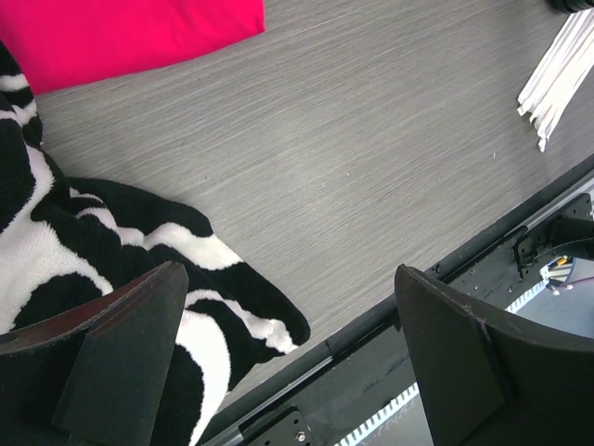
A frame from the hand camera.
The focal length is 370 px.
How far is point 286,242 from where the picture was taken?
roughly 402 mm
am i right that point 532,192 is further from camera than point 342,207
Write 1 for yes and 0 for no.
1
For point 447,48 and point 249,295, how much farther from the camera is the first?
roughly 81 mm
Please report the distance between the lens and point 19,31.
roughly 260 mm
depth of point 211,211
roughly 361 mm
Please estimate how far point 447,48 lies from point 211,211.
roughly 360 mm
